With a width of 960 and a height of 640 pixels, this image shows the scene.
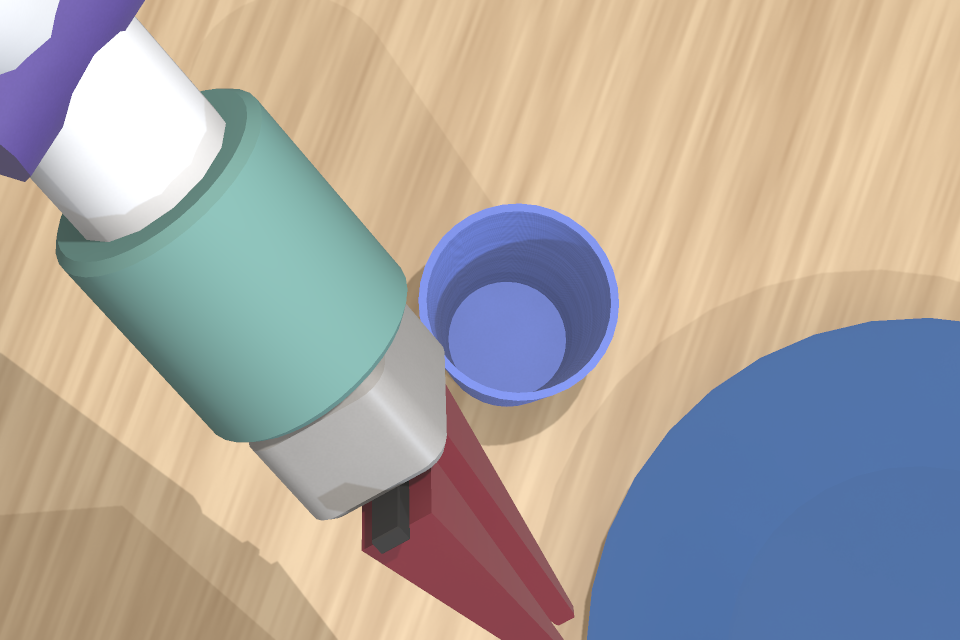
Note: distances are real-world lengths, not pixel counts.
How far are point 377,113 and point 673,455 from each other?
18.3cm

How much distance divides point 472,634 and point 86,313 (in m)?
0.198

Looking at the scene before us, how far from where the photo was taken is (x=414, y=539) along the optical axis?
3.452 feet

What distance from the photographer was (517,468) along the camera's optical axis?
140.8 centimetres

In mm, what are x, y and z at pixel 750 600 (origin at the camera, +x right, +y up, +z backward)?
(106, -110, -1398)

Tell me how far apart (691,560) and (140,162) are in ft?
1.520

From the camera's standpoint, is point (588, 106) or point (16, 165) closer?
point (16, 165)

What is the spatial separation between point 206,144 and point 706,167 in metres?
0.465

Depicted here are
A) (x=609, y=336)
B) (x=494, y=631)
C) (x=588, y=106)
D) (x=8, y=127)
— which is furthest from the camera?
(x=588, y=106)

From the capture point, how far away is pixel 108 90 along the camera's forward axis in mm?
978

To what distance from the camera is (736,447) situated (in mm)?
1398

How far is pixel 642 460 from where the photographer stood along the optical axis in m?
1.411

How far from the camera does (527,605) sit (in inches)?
42.99

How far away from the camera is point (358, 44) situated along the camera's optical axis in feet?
4.712

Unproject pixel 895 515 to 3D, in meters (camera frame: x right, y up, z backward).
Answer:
(0.164, -0.077, -1.407)

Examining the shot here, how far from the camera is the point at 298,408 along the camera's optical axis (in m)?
1.023

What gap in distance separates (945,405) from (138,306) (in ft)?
1.617

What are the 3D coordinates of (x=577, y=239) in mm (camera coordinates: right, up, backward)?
(37, 30, -1346)

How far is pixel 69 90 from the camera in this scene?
970mm

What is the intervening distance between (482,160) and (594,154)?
0.148 ft

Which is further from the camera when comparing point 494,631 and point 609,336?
point 609,336

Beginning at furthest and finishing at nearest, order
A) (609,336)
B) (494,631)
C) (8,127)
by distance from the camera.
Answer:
(609,336) → (494,631) → (8,127)

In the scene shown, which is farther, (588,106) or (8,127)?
(588,106)
